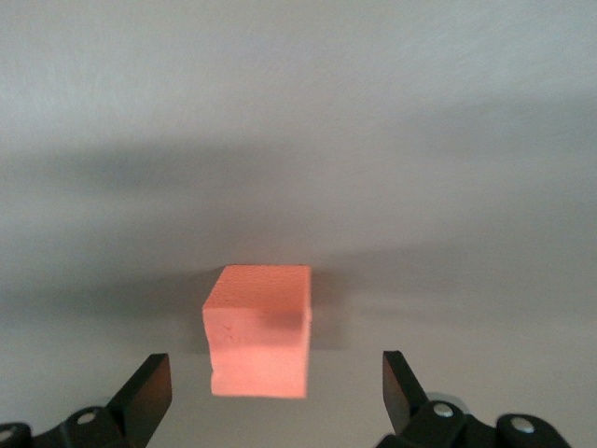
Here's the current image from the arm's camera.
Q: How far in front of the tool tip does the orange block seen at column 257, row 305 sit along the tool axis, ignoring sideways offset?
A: 4 cm
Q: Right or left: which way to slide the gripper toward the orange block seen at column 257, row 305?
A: Left
